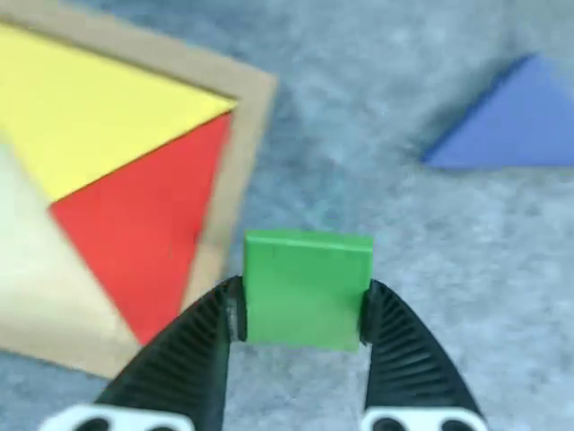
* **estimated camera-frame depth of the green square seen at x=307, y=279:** 0.111 meters.
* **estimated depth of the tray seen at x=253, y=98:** 0.123 meters.
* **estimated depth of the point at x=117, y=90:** 0.122 meters.
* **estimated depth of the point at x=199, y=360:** 0.089 meters.
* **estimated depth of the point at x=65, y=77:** 0.121 meters.
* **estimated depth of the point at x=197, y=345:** 0.093 meters.
